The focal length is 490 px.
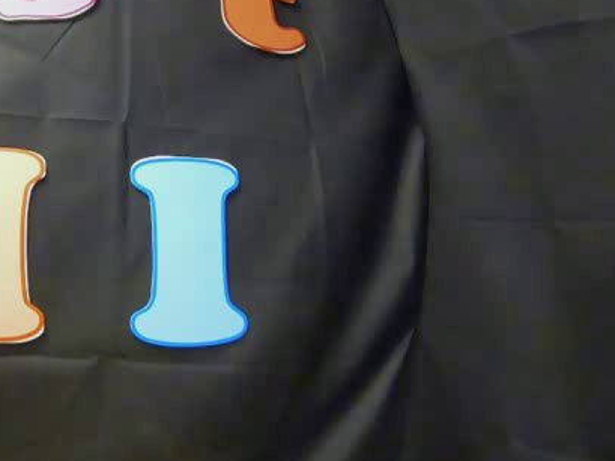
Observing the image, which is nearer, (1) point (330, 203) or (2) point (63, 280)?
(2) point (63, 280)

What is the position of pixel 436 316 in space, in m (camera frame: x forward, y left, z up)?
(0.971, -0.282, -0.177)

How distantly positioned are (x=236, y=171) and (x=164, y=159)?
130 millimetres

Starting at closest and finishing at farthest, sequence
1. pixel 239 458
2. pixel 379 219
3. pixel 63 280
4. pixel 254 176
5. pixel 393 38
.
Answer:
pixel 63 280, pixel 239 458, pixel 254 176, pixel 379 219, pixel 393 38

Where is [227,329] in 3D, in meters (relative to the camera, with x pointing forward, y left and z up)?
(0.754, 0.125, -0.179)

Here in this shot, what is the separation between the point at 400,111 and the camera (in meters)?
1.086

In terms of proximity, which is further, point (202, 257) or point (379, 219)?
point (379, 219)

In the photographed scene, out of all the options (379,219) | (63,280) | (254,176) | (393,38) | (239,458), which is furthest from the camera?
(393,38)

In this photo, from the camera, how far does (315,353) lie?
0.850m

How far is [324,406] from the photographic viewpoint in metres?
0.860

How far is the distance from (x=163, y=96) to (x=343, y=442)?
2.631 ft

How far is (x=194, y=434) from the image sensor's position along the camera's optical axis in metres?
0.692

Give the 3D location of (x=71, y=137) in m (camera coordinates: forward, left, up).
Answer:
(0.697, 0.362, 0.180)

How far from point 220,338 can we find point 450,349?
48.3 centimetres

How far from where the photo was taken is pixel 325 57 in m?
1.035

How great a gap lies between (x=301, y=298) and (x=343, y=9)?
0.804 meters

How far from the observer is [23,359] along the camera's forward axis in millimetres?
569

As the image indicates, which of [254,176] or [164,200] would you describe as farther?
[254,176]

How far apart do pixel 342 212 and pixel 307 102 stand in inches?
10.05

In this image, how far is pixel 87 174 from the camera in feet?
2.285

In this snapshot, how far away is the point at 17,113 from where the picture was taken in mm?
658

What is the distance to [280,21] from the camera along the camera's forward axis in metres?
1.006

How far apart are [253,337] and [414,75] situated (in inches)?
31.41
